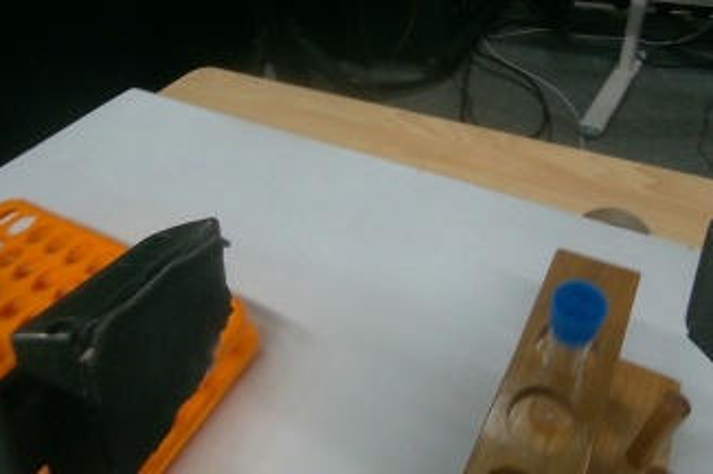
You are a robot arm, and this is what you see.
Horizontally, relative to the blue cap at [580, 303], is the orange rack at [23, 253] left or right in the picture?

left

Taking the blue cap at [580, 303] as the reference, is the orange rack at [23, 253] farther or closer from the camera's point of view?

farther

